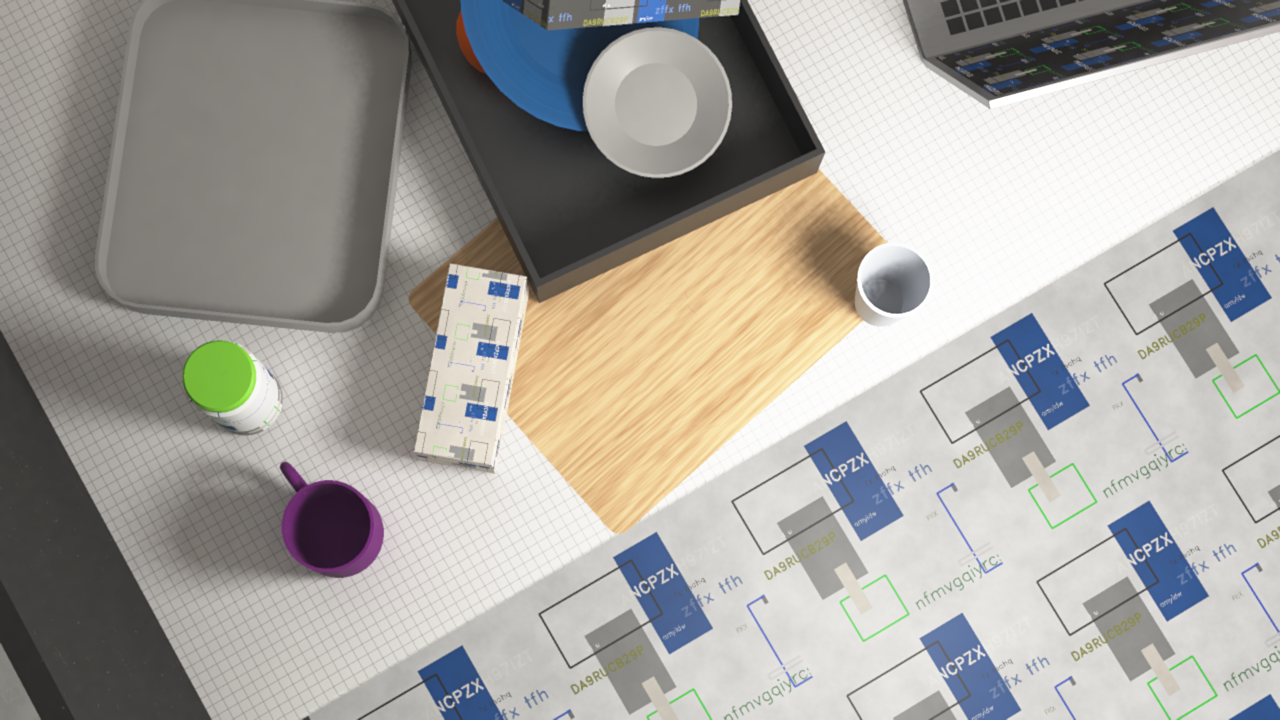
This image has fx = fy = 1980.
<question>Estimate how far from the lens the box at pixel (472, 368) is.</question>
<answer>1.82 m</answer>
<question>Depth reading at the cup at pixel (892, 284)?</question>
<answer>1.91 m</answer>
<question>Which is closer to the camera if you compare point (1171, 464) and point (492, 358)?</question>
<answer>Point (492, 358)</answer>
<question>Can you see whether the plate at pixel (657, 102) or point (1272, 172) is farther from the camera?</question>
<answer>Point (1272, 172)</answer>
